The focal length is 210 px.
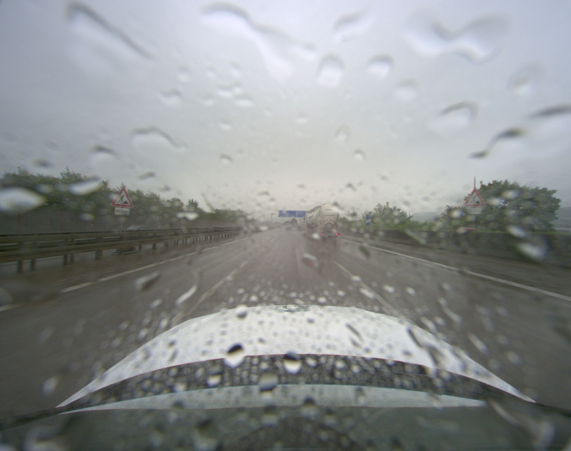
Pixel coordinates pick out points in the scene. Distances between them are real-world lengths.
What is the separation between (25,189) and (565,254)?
153ft

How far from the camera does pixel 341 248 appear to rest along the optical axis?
21.1 meters

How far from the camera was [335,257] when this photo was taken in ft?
69.2

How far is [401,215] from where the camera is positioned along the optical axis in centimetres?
3690

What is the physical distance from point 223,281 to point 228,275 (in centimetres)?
66

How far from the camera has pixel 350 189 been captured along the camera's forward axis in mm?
28701

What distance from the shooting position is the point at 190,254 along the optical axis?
38.5 ft

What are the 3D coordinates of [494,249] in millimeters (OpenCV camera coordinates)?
(10987, 1313, 11431)

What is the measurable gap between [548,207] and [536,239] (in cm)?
1227

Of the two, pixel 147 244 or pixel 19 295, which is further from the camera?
pixel 147 244

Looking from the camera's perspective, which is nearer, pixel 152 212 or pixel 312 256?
pixel 152 212

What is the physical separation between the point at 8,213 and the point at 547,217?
48.2 meters

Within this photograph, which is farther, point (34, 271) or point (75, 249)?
point (75, 249)

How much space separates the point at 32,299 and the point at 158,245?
23.6 ft

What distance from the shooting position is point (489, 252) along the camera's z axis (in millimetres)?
11560

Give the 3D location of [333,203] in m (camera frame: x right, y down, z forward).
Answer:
(4.36, -2.07, 21.26)

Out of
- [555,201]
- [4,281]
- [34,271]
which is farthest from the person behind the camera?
[555,201]

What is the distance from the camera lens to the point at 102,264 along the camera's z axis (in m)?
10.4

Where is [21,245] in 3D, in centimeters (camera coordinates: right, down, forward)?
(-962, 75, 768)

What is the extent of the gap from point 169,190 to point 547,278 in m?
15.4

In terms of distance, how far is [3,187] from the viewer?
74.1 feet

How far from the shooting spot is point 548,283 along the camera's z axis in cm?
549

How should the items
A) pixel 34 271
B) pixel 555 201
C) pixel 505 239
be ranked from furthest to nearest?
pixel 555 201, pixel 505 239, pixel 34 271
